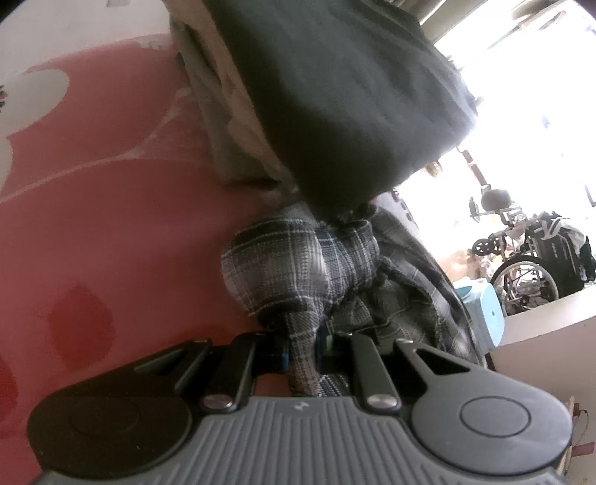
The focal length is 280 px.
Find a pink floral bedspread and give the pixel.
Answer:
(111, 209)

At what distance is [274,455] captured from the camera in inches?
1.70

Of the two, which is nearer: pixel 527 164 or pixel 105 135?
pixel 105 135

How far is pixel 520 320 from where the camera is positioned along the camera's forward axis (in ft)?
3.520

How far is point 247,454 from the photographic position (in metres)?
0.043

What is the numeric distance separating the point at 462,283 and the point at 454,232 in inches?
20.52

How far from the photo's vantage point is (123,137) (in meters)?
0.151

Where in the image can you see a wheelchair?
(529, 268)

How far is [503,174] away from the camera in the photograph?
196.8cm

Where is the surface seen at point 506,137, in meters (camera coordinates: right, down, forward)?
(1.856, -1.042, 1.831)

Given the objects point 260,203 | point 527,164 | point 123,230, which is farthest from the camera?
point 527,164

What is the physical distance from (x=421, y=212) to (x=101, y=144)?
4.499 feet

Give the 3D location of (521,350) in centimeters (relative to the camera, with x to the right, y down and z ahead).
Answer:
(105.0, 46.4, 94.8)

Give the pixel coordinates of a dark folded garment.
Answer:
(354, 93)

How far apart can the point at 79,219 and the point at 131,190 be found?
0.038 metres

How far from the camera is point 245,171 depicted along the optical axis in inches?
6.65

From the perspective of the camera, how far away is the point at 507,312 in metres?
1.270

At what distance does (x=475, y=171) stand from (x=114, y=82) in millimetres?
2799

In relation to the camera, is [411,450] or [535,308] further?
[535,308]

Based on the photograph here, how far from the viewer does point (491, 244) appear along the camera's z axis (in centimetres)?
145.3
